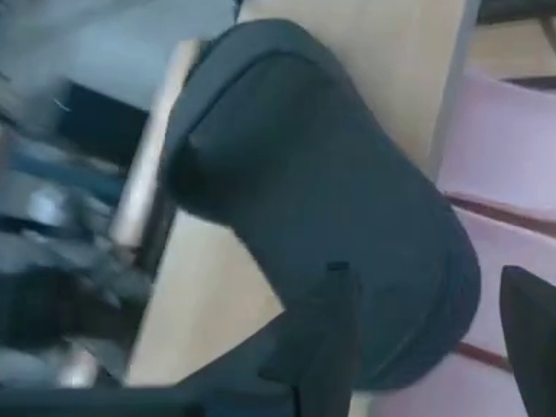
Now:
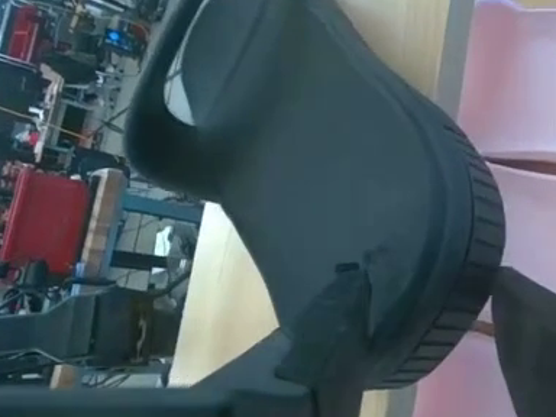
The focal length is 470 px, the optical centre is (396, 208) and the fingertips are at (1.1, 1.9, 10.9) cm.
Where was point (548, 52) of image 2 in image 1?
[488, 117]
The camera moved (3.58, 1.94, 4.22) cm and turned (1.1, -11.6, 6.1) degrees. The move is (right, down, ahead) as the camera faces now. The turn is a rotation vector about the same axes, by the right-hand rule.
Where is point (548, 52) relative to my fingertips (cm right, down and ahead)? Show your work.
Same point in image 1: (488, 117)
Lens distortion: small
Without the rotation = (488, 117) rotated by (-1.1, 11.6, -6.1) degrees = (581, 106)
Parallax in y = 106 - 52 = 54 px
Pixels from centre = 106 - 208 = -102 px
Depth = (focal length · move down - pixels from centre · move ahead) / parallax = (470 · 1.94 - (-102) · 4.22) / 54 = (911.8 - (-430.44)) / 54 = 1342.24 / 54 = 24.9 cm
Right of the camera = (x - centre x) · depth / focal length = (548 - 396) · 24.9 / 470 = 8.1 cm
Down from the camera = (y - centre y) · depth / focal length = (52 - 208) · 24.9 / 470 = -8.3 cm
Offset = (right, down, depth) - fingertips = (8.1, -8.3, 24.9) - (1.1, 1.9, 10.9) = (7.0, -10.2, 14.0) cm
Between the fingers? no
